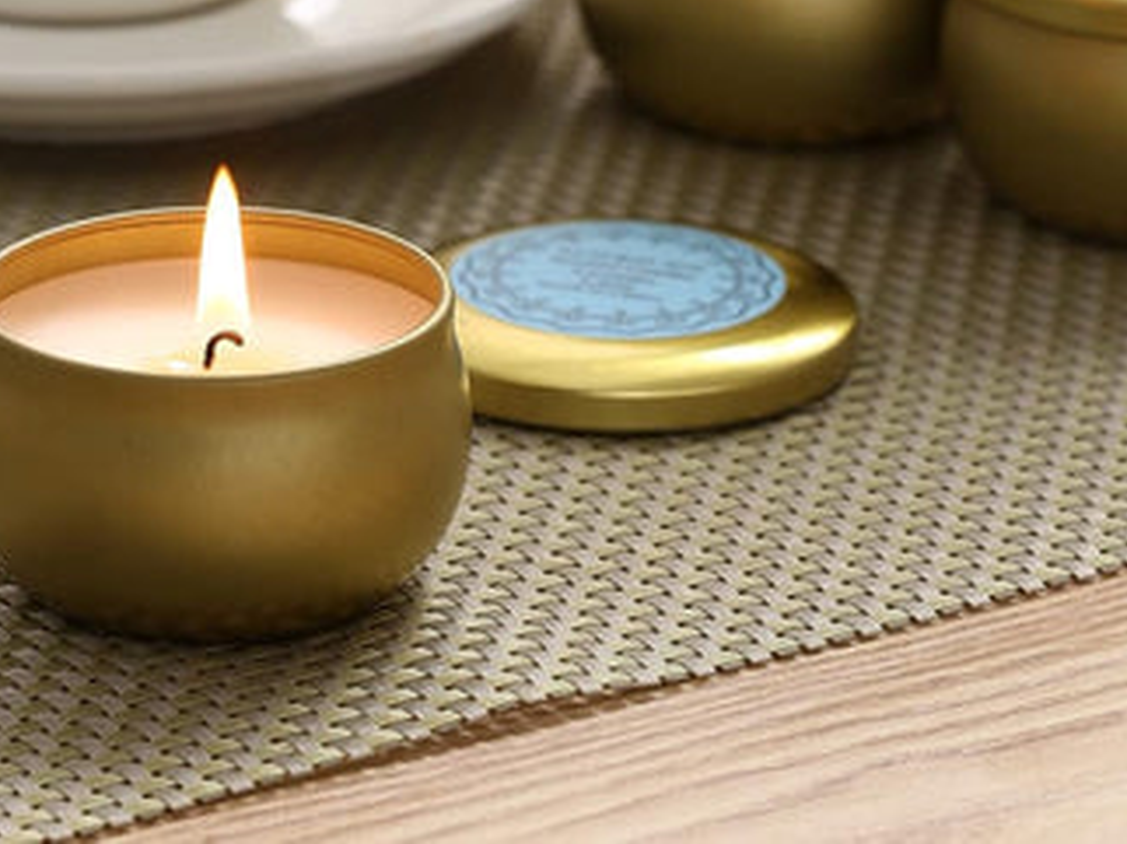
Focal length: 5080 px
**Question:** The white saucer — depth? A rough figure will do.
**Answer:** 0.74 m.

**Question:** The gold metal tin @ column 211, row 450 — depth? A rough figure will do.
**Answer:** 0.60 m.

**Question:** The white candle wax — depth? A rough figure will do.
**Answer:** 0.64 m.

**Question:** The gold tin lid @ column 645, row 327 — depth? A rough figure will do.
**Answer:** 0.68 m.

